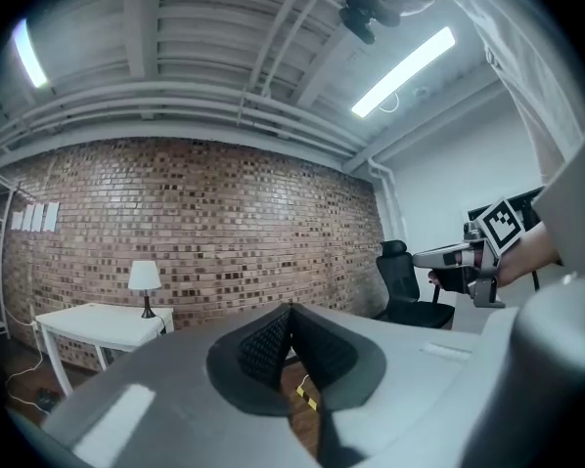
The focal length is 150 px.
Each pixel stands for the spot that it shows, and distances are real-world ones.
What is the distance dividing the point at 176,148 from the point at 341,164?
2.294 meters

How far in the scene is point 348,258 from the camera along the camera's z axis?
1.860 m

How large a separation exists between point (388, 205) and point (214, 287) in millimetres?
2574

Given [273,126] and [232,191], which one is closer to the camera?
[232,191]

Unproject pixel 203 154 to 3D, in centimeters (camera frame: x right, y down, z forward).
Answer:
(-88.7, -79.5, 123.3)

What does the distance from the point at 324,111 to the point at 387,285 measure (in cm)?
227.8

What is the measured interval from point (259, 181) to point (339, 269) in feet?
4.538

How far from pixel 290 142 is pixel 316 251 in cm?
148.9

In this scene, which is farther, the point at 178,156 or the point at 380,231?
the point at 380,231

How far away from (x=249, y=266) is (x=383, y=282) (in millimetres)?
2153

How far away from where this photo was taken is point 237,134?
1449 mm

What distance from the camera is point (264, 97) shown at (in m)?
1.075

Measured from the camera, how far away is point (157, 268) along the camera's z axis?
2.932ft

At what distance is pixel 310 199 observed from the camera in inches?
68.80

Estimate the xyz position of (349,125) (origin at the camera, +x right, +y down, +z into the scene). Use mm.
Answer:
(897, -1677, 1892)

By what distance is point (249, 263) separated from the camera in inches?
49.74

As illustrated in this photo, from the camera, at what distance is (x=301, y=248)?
155.0 cm

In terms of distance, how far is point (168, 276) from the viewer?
0.926 meters

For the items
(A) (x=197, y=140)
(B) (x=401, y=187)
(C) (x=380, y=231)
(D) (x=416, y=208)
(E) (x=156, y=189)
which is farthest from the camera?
(C) (x=380, y=231)

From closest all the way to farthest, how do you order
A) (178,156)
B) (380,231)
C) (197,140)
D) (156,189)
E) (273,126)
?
(156,189)
(178,156)
(197,140)
(273,126)
(380,231)

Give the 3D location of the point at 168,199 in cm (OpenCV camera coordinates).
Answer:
(-105.7, -28.9, 101.8)

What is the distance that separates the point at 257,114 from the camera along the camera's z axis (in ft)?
3.998

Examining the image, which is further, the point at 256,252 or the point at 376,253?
the point at 376,253
